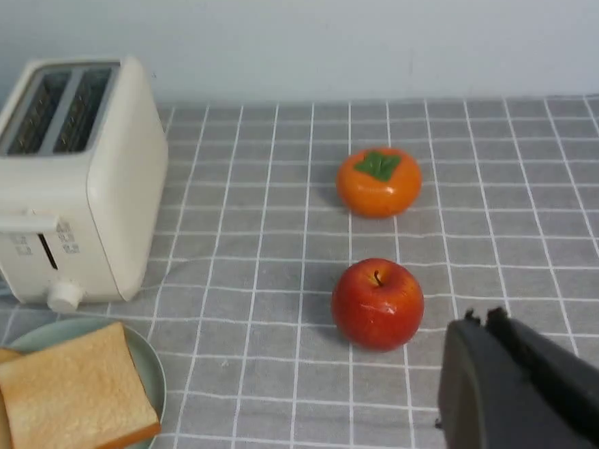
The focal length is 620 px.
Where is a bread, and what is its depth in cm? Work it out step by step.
Pixel: (78, 403)
Endpoints: (9, 425), (139, 377)
Span in the image = sqrt((139 - 9)**2 + (425 - 377)**2) = 139 px
Physical span ~ 10.7 cm
Depth = focal length * physical span / span in the image = 620 * 10.7 / 139 = 47.7 cm
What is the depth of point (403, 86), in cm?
80.0
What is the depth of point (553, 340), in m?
0.545
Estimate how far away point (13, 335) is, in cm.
61.8
